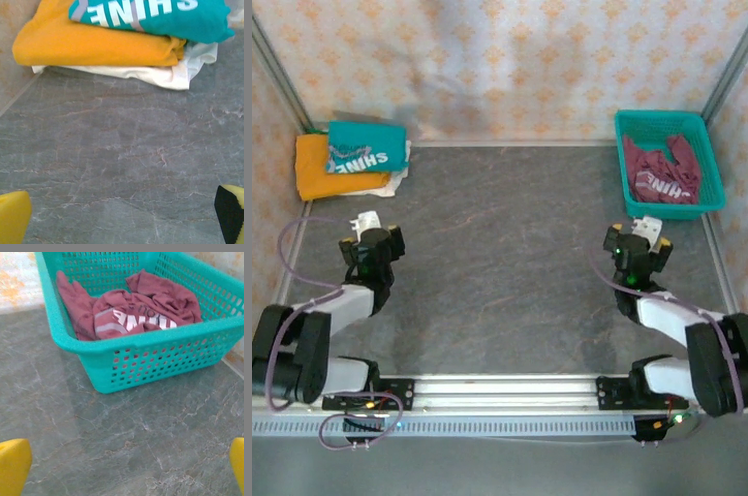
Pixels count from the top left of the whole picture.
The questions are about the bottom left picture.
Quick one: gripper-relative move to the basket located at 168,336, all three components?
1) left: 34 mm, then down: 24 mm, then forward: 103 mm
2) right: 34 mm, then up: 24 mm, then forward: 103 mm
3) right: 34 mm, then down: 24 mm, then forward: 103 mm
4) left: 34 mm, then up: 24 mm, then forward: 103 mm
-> 2)
